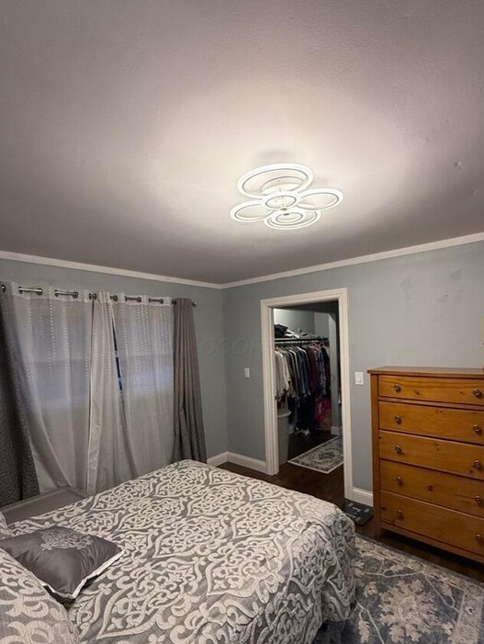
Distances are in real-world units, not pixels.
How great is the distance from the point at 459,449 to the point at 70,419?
299 centimetres

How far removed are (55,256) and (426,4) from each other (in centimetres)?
273

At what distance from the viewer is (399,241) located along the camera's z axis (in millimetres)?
2407

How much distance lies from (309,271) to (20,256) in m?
2.52

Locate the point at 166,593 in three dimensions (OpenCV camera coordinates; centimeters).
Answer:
(-28, 103, 109)

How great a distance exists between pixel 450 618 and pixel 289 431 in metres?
2.94

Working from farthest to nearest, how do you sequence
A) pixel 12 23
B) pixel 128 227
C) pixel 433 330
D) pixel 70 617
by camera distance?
1. pixel 433 330
2. pixel 128 227
3. pixel 70 617
4. pixel 12 23

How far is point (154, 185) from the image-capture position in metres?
1.49

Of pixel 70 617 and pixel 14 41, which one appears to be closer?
pixel 14 41

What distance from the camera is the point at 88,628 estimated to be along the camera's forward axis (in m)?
0.97

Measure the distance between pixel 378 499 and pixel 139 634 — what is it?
1934mm

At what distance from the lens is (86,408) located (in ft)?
9.01

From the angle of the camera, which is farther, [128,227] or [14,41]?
[128,227]

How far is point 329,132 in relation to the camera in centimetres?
115

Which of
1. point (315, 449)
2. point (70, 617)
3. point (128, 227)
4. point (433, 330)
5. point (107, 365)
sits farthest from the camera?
point (315, 449)

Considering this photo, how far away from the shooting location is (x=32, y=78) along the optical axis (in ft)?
3.02

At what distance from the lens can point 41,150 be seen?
123 centimetres

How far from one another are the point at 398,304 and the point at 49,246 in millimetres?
2809

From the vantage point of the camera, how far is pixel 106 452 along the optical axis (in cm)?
280

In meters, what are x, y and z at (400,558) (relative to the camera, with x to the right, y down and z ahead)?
(1.13, 1.67, 1.98)

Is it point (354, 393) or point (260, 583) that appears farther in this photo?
point (354, 393)

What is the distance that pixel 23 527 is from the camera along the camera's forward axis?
157cm

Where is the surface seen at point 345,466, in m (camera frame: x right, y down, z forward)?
(1.04, 1.45, 2.90)
